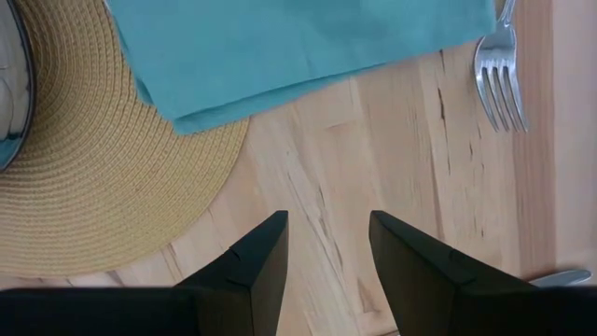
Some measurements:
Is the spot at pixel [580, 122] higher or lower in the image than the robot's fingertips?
In the image, the spot at pixel [580, 122] appears higher than the robot's fingertips.
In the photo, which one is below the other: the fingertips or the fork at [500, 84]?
In the photo, the fingertips are below the fork at [500, 84].
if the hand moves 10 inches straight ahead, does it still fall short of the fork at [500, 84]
No
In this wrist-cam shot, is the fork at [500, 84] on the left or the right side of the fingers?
Looks like right.
